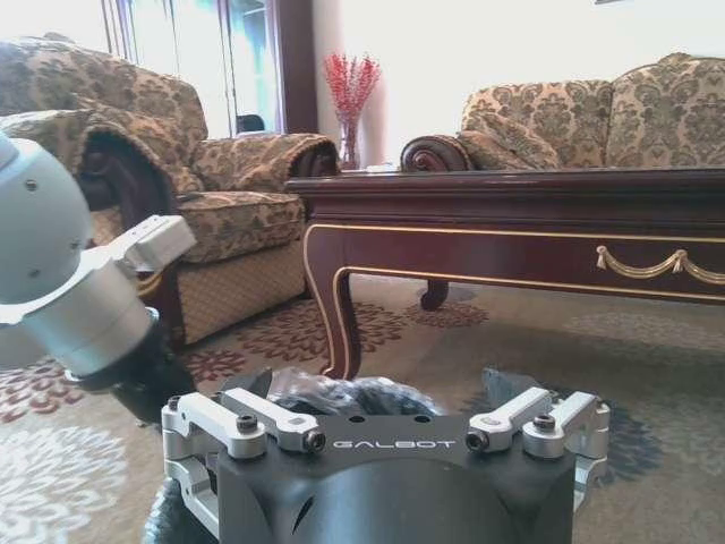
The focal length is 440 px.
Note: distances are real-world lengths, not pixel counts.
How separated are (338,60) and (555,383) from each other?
2.451 m

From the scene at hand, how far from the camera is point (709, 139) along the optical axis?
1967 mm

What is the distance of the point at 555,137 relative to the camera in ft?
7.347

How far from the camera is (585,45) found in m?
2.385

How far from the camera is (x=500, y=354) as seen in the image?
125.3cm

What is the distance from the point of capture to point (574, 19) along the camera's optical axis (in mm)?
2378

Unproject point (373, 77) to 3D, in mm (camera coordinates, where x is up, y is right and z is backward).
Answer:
(1297, 108, -2906)

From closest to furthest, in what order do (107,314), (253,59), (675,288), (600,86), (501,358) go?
(107,314), (675,288), (501,358), (600,86), (253,59)

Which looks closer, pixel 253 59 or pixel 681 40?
pixel 681 40

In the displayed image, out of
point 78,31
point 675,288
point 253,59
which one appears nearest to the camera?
point 675,288

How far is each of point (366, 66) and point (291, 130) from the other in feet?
2.120

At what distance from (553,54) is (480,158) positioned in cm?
102.3

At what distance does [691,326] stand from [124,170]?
5.558 ft

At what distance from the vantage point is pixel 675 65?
205.3 centimetres

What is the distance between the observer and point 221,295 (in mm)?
1360

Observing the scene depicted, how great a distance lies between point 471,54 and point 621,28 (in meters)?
0.780

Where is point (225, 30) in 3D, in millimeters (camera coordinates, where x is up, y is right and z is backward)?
(1644, -878, -2955)

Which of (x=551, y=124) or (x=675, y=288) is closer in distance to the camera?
(x=675, y=288)

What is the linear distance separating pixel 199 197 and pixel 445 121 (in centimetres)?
197.2

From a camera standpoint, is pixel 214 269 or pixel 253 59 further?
pixel 253 59

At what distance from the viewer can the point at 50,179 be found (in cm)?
24.1

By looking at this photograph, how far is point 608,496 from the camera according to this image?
2.293ft

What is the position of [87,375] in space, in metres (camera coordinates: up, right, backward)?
(-0.064, -0.171, -0.280)
